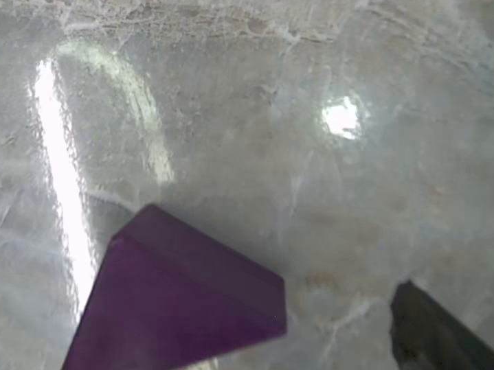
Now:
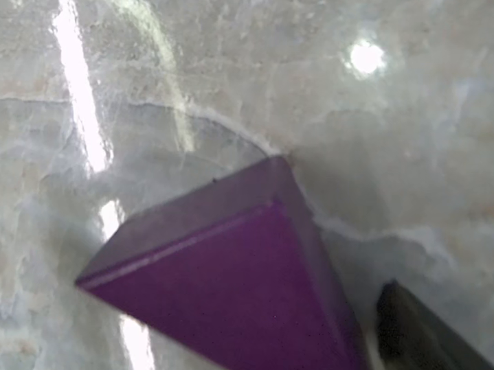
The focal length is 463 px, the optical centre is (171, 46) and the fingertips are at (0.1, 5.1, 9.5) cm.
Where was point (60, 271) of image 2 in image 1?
out of view
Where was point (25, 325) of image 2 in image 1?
out of view
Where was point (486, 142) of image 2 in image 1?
[315, 223]
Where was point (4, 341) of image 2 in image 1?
out of view
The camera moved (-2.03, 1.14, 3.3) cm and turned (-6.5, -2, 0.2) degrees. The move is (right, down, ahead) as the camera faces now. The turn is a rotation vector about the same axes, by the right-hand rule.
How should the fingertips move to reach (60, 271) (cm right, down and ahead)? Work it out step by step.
Match in image 1: out of view, so can't triangulate
Depth by eye: about 11.7 cm
Right of the camera: about -2.8 cm
Down from the camera: about 5.3 cm
From the fingertips = (right, down, depth) - fingertips = (-2.8, 5.3, 11.7) - (0.1, 5.1, 9.5) = (-2.9, 0.2, 2.2) cm
Between the fingers? no
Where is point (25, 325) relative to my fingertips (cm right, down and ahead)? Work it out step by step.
Match in image 1: out of view, so can't triangulate
Depth by eye: about 12.0 cm
Right of the camera: about -3.8 cm
Down from the camera: about 6.7 cm
From the fingertips = (right, down, depth) - fingertips = (-3.8, 6.7, 12.0) - (0.1, 5.1, 9.5) = (-3.9, 1.6, 2.5) cm
Between the fingers? no
